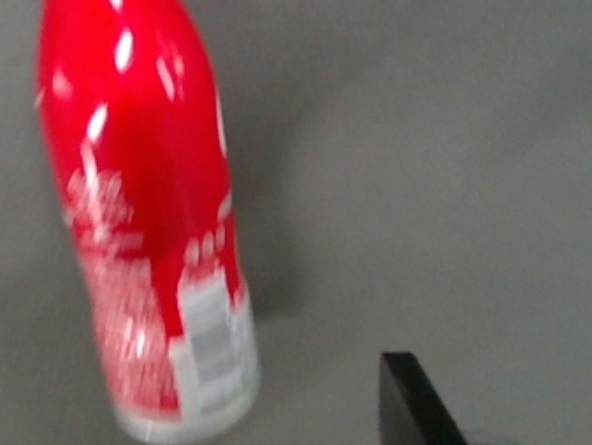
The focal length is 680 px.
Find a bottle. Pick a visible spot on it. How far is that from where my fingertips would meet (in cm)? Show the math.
Where the fingertips would meet: pixel (172, 365), depth ≈ 15.5 cm
Bottle: pixel (127, 97), depth ≈ 16.5 cm
Ahead = object depth - fingertip depth = 16.5 - 15.5 = 1.0 cm
Right of the fingertips ≈ -1.2 cm
Down from the fingertips ≈ -6.2 cm
Straight-line distance = sqrt(ahead^2 + right^2 + down^2) = sqrt(1.0^2 + (-1.2)^2 + (-6.2)^2) = 6.4 cm
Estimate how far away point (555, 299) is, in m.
0.252
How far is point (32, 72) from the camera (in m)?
0.211
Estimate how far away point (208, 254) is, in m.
0.185
